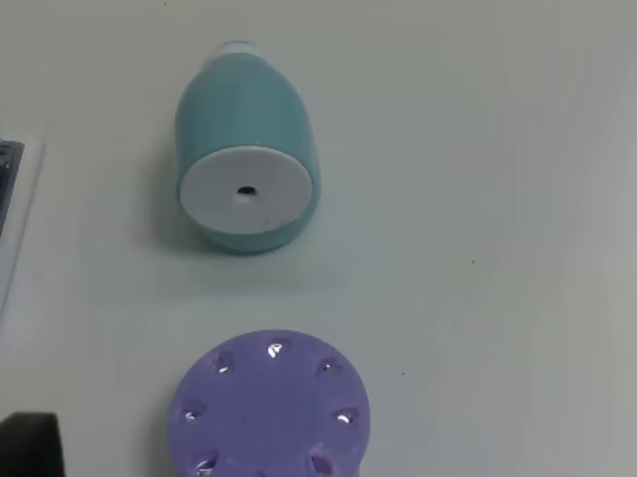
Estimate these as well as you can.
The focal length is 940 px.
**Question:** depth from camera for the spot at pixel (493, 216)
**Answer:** I'd say 18.9 in.

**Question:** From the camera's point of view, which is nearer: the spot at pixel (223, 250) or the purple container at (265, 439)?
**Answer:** The purple container at (265, 439) is closer.

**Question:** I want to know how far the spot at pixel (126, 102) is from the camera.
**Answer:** Approximately 21.2 in.

